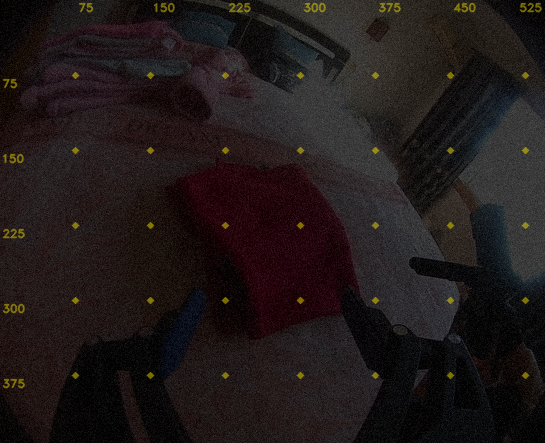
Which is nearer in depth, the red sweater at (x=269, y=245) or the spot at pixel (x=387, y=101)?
red sweater at (x=269, y=245)
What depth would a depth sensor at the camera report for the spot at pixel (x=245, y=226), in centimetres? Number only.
23.5
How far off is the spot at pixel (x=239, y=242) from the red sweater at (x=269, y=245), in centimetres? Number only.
3.7
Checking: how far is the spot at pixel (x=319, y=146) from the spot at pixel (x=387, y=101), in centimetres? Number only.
210.9
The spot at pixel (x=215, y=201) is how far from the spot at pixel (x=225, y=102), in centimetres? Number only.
51.9
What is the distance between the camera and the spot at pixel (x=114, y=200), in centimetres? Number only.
22.6
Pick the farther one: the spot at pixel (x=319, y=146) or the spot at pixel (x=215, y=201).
spot at pixel (x=319, y=146)
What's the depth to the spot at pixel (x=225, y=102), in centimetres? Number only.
58.0
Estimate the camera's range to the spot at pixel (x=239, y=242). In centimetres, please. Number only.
22.1
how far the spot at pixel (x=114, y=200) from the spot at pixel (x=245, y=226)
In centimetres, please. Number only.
19.1
